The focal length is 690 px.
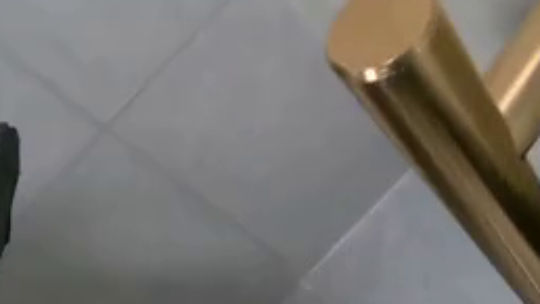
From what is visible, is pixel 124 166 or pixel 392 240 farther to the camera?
pixel 392 240

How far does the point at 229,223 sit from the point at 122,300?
15.4 centimetres

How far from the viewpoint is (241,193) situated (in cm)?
80.3

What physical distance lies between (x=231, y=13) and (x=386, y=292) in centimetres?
41.0

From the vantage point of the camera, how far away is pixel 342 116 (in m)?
0.823

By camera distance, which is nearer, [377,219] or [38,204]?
[38,204]

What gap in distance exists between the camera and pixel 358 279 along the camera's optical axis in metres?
0.902

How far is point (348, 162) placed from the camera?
867 mm

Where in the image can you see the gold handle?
(486, 185)

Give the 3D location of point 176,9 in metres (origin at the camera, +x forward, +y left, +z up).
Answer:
(0.654, 0.090, 0.136)

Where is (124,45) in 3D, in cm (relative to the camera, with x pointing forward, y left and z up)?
(64.2, 13.8, 10.1)

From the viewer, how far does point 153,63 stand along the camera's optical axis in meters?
0.668

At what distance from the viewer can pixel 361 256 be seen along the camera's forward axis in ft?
3.003

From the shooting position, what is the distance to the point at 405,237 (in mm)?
894

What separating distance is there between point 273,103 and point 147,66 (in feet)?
0.528

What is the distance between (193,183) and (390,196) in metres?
0.301

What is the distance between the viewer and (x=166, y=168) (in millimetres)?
732
